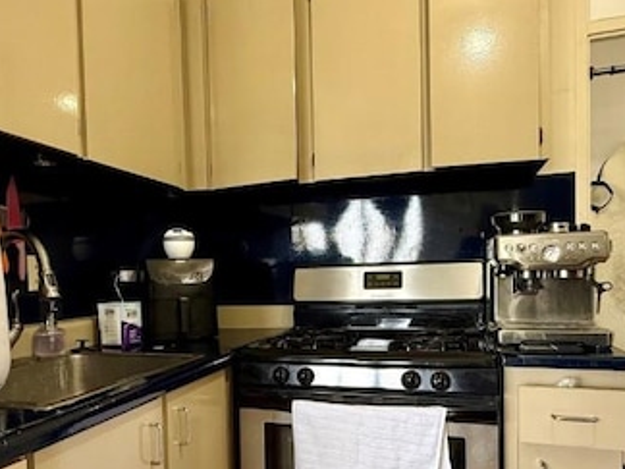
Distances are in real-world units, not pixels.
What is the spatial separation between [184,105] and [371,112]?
74cm

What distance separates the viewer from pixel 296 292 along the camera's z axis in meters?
2.14

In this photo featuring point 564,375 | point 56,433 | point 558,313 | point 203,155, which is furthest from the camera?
point 203,155

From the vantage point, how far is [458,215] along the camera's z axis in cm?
206

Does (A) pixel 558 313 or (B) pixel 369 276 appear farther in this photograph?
(B) pixel 369 276

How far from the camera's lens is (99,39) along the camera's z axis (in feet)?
4.96

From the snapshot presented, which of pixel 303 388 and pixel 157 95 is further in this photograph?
pixel 157 95

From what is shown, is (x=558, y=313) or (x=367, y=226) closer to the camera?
(x=558, y=313)

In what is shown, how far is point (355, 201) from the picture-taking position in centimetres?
217

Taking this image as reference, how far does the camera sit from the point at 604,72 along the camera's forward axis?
2106 mm

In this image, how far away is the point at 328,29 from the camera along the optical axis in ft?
6.46

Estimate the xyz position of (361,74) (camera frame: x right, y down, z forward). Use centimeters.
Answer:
(17, -57, 193)

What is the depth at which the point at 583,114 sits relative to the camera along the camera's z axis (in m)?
1.92

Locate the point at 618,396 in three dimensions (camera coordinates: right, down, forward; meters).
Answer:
(0.81, 0.44, 1.34)

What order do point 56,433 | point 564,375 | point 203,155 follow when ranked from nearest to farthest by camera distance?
point 56,433 < point 564,375 < point 203,155

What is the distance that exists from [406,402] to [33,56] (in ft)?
4.32

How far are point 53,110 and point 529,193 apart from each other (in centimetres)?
166

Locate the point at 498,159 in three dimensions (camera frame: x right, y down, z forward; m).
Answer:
(0.62, -0.24, 1.78)

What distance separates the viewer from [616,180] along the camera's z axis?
3.11 m

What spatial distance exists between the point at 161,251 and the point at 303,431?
3.84ft

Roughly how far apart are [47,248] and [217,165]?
0.72 meters

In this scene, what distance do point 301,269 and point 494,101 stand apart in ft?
3.15

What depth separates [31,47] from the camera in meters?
1.25
